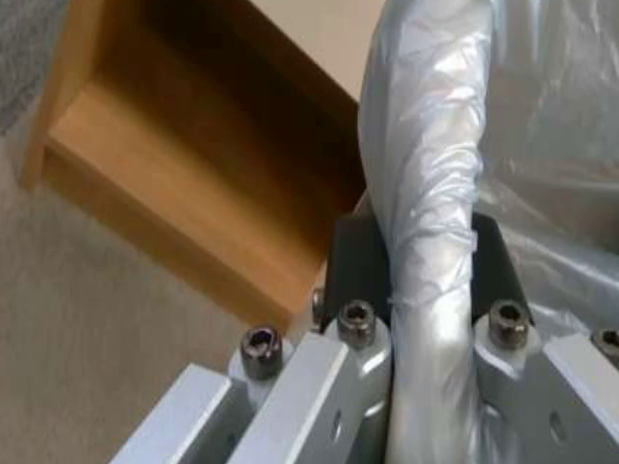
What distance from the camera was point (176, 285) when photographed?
536mm

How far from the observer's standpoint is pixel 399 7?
0.128 metres

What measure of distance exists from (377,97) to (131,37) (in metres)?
0.502

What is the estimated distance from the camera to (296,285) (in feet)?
1.801

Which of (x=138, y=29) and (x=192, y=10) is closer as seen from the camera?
(x=138, y=29)

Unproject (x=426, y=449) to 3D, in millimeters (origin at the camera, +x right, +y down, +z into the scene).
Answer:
(24, 33, 95)

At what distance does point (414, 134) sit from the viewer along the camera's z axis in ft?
0.374

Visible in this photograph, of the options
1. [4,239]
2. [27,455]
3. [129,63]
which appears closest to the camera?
[27,455]

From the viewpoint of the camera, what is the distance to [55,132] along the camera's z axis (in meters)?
0.454

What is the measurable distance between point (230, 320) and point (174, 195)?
0.126 meters

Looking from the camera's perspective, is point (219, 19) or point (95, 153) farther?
point (219, 19)

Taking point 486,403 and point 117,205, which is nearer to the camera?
point 486,403

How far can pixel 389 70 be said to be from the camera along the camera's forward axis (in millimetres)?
125

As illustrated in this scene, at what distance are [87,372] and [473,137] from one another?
43.0 cm

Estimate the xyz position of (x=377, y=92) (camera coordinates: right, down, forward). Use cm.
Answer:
(1.9, -2.9, 13.0)

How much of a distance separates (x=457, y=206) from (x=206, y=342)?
45.4 cm

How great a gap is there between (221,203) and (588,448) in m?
0.487

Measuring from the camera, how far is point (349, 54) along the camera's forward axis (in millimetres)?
352

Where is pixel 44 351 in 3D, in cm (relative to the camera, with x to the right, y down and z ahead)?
(-22.8, 7.7, 44.1)

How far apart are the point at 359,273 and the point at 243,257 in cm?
41.5

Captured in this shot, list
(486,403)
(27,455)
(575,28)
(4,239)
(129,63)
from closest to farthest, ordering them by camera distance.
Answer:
1. (486,403)
2. (575,28)
3. (27,455)
4. (4,239)
5. (129,63)

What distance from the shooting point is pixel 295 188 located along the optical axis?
618mm

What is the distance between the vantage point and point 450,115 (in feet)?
0.370
